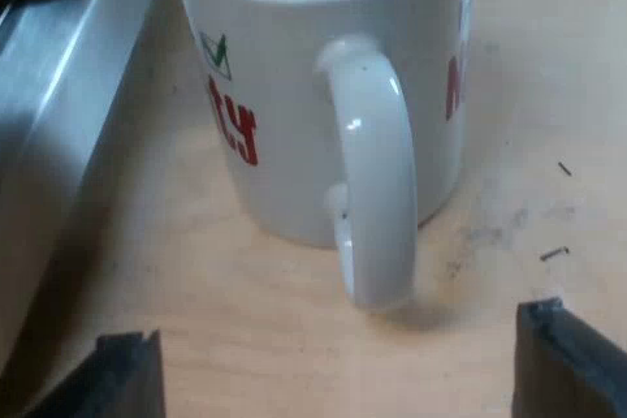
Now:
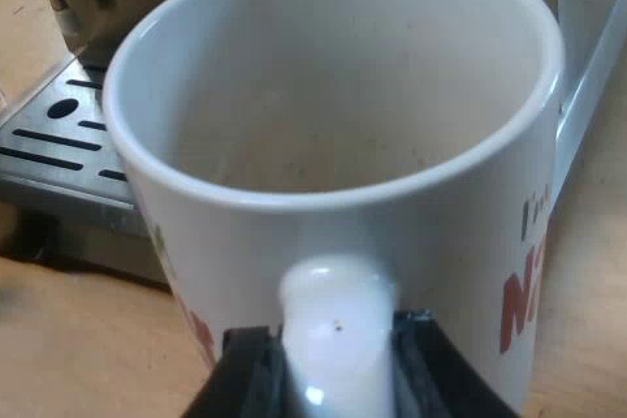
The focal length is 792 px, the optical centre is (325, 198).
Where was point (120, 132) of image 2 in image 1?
moved
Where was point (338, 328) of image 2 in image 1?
moved
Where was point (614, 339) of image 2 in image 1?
[199, 274]
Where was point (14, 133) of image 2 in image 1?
out of view
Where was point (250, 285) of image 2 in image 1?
moved
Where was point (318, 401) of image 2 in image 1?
moved
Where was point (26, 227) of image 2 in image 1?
out of view
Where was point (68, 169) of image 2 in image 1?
out of view
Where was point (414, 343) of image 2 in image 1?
on the gripper
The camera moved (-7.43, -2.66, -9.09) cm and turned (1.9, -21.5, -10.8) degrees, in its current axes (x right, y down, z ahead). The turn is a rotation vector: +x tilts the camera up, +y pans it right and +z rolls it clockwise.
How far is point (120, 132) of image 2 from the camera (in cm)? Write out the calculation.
Same point in image 1: it moved, so can't triangulate
Depth by eye ~ 14.6 cm
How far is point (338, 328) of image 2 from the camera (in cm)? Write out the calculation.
Same point in image 1: it moved, so can't triangulate
Depth by eye ~ 11.2 cm
